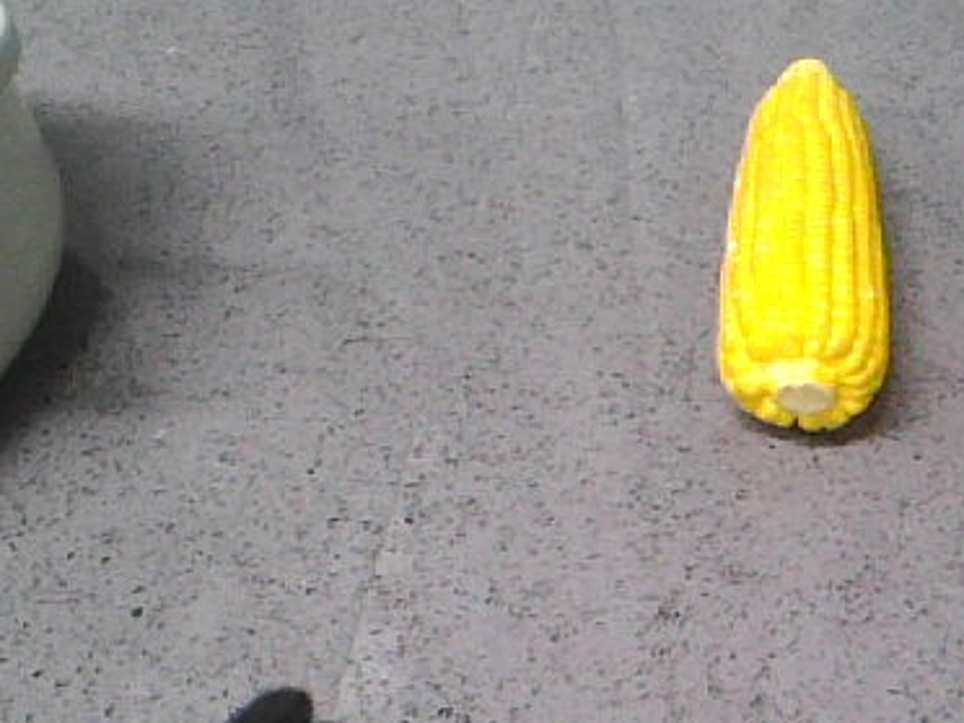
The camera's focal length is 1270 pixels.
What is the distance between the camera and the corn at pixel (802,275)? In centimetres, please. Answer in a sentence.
The distance from the camera to the corn at pixel (802,275) is 37.6cm.
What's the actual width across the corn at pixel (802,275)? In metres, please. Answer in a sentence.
Measured across, the corn at pixel (802,275) comes to 0.048m.
